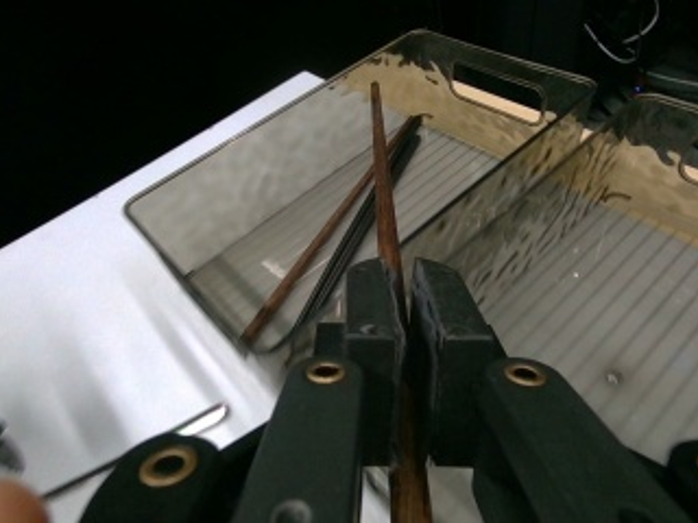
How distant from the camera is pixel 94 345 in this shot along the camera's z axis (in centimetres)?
31.8

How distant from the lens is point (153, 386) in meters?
0.289

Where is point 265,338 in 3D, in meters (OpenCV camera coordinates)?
(-0.053, 0.049, 0.297)

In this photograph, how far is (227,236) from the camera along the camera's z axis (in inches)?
13.79

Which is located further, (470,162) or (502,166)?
(470,162)

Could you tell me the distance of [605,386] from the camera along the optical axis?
0.240 m

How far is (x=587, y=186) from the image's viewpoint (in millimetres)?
289

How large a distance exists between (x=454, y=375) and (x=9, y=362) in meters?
0.352

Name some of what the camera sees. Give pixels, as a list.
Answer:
- brown chopstick (384,184)

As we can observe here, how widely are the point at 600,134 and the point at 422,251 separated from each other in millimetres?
124

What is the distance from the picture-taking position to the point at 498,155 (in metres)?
0.370

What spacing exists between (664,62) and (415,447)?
65.35 inches

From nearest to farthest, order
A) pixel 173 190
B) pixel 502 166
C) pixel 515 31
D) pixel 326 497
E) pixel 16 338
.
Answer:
1. pixel 326 497
2. pixel 502 166
3. pixel 173 190
4. pixel 16 338
5. pixel 515 31

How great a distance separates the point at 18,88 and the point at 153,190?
38.0cm

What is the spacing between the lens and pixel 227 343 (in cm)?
30.0

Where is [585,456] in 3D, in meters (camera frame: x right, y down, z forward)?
(0.028, 0.023, 0.055)

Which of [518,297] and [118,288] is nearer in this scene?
[518,297]

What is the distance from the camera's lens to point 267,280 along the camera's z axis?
0.328 metres
